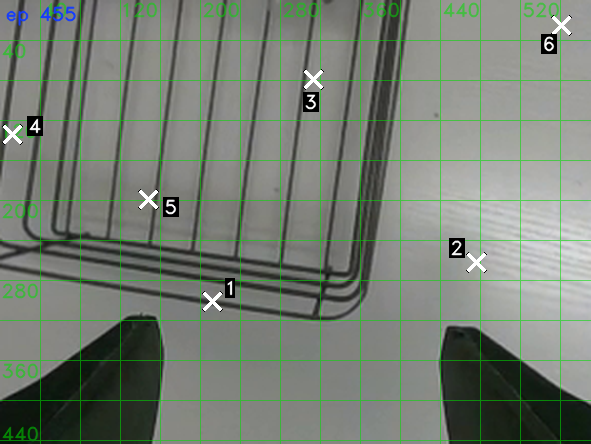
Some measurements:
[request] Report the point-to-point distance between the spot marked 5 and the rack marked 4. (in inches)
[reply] 4.5
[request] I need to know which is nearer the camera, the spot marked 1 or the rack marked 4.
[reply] spot marked 1
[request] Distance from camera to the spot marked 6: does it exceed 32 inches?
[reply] no
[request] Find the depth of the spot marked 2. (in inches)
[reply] 20.2
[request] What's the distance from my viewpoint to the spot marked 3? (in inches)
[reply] 21.0
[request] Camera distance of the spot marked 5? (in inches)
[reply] 21.8
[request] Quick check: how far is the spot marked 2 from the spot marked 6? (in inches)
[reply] 6.3
